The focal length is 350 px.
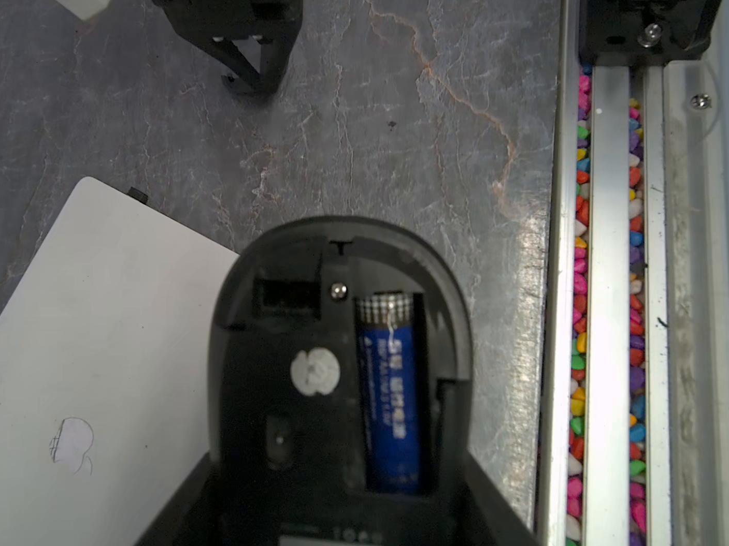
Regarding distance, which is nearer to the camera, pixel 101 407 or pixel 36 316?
pixel 101 407

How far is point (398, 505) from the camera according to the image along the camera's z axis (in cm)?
7.0

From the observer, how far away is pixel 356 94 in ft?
0.853

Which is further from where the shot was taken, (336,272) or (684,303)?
(684,303)

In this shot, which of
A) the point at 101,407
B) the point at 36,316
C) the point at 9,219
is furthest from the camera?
the point at 9,219

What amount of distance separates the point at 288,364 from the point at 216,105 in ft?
0.874

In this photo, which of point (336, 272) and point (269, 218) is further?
point (269, 218)

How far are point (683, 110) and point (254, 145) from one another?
0.917 ft

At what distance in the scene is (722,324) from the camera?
213mm

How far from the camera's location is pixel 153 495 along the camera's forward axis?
0.673 feet

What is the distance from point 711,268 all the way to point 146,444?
350 mm

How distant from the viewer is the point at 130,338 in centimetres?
22.3

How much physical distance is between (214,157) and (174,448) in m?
0.195

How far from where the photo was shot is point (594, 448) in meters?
0.205

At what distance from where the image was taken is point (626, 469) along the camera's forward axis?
7.98 inches

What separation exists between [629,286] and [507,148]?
0.348 feet

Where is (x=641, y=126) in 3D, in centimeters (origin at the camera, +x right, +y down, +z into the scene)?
(17.7, -8.9, 24.8)

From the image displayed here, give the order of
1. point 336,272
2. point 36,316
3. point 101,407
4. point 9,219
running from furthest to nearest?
point 9,219
point 36,316
point 101,407
point 336,272

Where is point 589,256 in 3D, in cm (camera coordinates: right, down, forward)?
(13.5, -0.9, 23.0)

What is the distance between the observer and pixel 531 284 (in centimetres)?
22.3

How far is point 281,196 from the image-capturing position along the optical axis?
248mm

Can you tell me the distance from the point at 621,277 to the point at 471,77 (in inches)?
6.07

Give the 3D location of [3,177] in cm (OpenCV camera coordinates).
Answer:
(-31.7, -7.9, 27.2)
